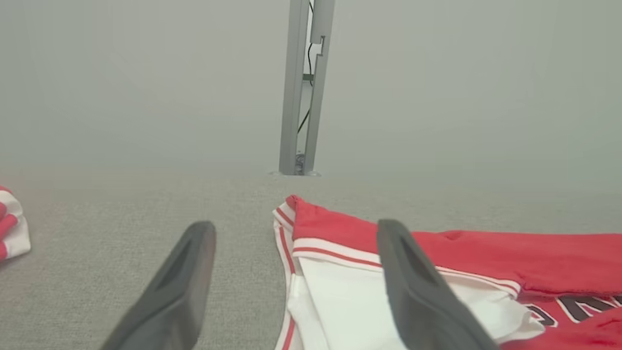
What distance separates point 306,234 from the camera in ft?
0.991

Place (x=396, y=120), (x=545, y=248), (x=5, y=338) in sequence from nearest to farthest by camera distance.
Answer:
(x=5, y=338) → (x=545, y=248) → (x=396, y=120)

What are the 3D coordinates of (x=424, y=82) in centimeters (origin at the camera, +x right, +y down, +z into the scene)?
(21.3, -17.2, 77.9)

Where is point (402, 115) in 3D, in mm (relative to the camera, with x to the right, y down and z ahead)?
(177, -113, 802)

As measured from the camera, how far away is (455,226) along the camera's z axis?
1.304ft

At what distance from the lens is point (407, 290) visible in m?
0.080

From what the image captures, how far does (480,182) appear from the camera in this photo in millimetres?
859

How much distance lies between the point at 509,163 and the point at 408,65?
1.022 ft

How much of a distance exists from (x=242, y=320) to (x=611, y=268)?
29.6 centimetres

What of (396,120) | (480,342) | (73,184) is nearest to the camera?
(480,342)

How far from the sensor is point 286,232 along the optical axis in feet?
1.112

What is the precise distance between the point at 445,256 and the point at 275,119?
0.527 meters

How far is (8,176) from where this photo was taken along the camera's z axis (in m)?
0.427

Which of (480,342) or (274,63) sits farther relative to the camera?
(274,63)

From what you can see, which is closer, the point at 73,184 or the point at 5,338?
the point at 5,338

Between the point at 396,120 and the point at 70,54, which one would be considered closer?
the point at 70,54

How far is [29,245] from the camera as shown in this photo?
0.972ft

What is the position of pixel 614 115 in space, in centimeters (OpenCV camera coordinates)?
(61.7, -12.0, 83.2)

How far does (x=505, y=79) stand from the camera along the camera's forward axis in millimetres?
786

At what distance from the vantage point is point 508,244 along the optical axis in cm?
32.8

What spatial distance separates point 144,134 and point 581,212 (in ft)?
2.293

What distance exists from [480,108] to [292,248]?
2.040 ft

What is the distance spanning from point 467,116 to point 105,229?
2.276 feet
